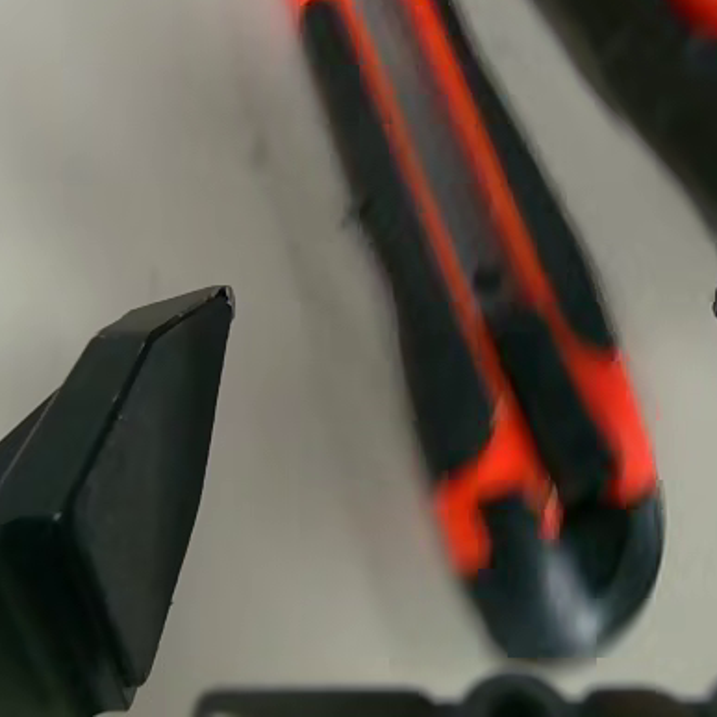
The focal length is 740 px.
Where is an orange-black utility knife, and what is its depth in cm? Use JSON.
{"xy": [532, 430], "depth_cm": 12.0}
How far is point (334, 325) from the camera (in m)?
0.128
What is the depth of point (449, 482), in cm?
11.8
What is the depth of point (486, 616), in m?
0.114
